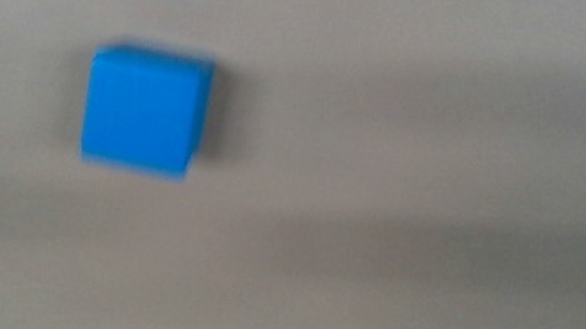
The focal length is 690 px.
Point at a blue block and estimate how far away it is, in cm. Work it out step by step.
Location: (148, 96)
Edge pixels: (88, 97), (203, 120)
Size in the image = √((203 − 88)² + (120 − 97)²) = 117 px
True size ≈ 5.3 cm
Depth = focal length × true size ÷ size in the image = 690 × 5.3 ÷ 117 = 31.3 cm
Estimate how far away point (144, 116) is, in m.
0.31
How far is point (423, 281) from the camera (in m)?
0.37
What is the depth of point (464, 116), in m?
0.35
